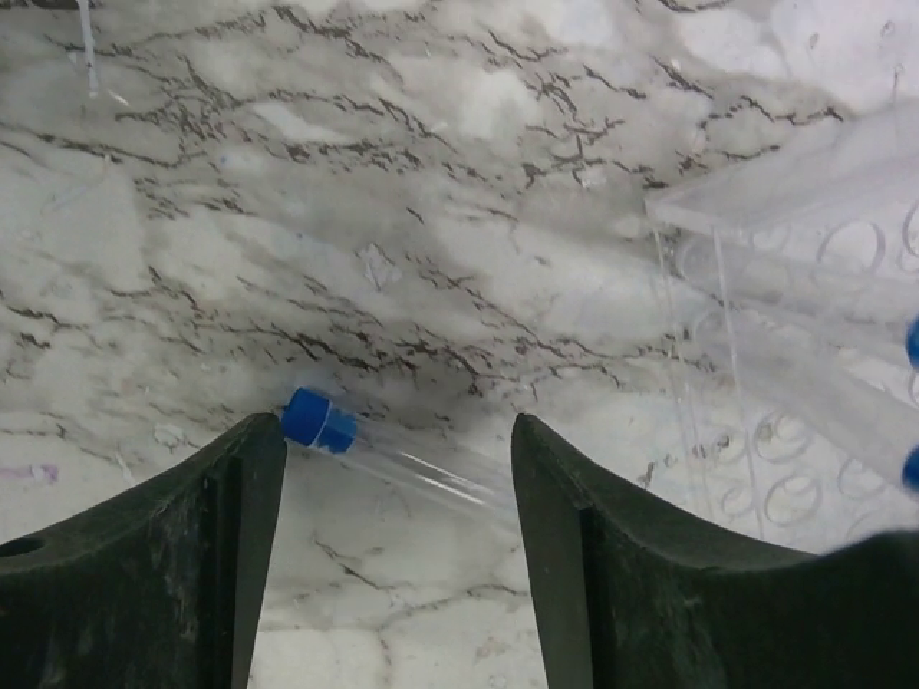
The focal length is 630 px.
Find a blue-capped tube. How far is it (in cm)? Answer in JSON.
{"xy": [453, 474], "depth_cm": 17.2}
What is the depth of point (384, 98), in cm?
13.8
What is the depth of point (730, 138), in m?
0.150
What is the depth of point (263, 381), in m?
0.156
